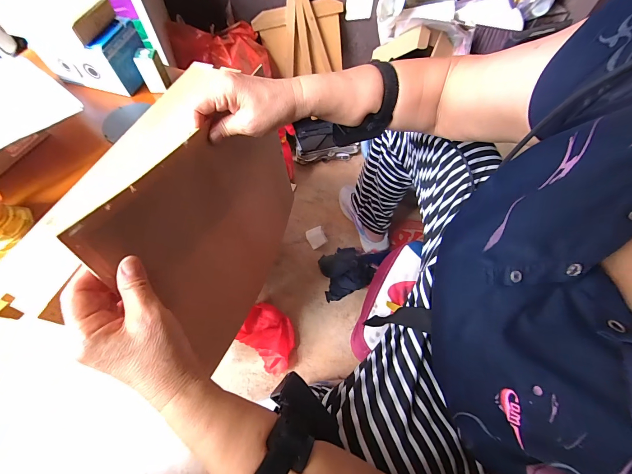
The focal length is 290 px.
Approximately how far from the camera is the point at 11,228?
1.139 feet

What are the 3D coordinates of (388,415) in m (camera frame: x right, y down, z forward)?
(0.080, 0.198, 0.325)

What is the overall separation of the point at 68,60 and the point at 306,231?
25.17 inches

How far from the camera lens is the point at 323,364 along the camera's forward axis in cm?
75.3

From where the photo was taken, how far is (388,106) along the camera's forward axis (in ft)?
1.15

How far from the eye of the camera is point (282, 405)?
28.3cm

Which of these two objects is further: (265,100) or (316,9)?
(316,9)

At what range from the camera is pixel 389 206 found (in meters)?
0.77

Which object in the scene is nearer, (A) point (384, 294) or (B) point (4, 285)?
(B) point (4, 285)

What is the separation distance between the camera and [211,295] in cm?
37.9

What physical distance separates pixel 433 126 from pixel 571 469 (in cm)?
35.6

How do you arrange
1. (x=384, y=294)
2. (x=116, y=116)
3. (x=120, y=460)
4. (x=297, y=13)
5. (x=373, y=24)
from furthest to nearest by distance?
(x=373, y=24) > (x=297, y=13) > (x=120, y=460) > (x=384, y=294) > (x=116, y=116)

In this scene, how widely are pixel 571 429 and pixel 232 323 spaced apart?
1.176 feet

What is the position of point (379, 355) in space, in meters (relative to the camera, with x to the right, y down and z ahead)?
(0.082, 0.152, 0.378)

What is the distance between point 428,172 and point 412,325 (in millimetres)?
273

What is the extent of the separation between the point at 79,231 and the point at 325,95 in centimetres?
26.0

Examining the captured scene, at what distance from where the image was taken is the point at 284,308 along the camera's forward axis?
81.2 centimetres

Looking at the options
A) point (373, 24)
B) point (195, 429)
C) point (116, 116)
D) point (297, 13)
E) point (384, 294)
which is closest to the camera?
point (195, 429)

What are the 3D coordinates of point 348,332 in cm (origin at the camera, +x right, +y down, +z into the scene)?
(8.8, 25.6, 79.2)

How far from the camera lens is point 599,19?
0.21 m

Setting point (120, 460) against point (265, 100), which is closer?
point (265, 100)

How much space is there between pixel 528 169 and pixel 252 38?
88.7 cm

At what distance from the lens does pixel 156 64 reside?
0.45 meters
